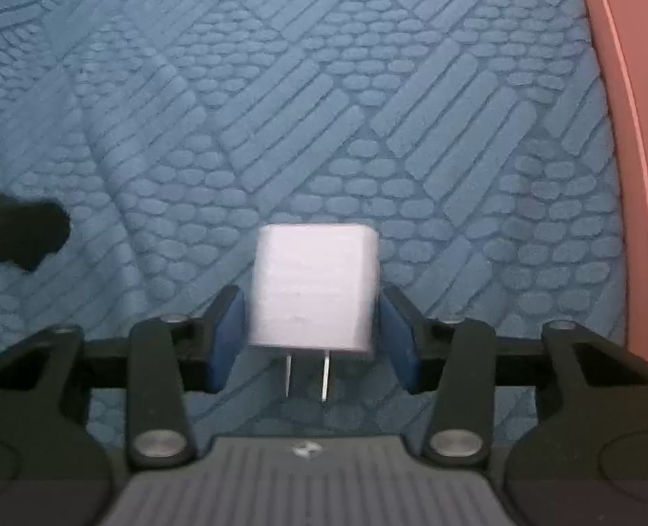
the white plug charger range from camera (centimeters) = 14.3
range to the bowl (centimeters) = Bowl not visible.
